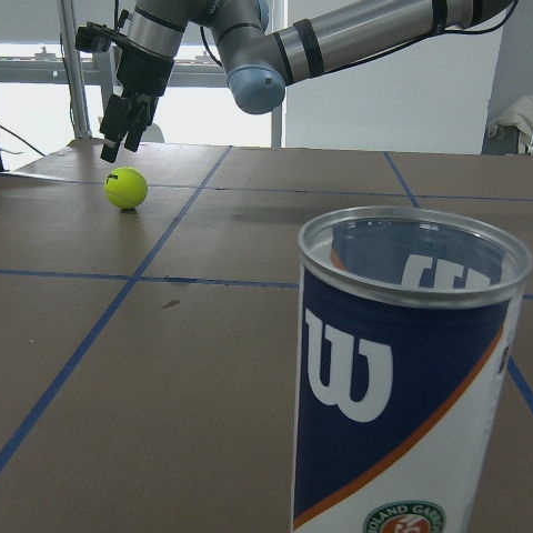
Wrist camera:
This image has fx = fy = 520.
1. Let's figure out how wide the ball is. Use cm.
6.5 centimeters
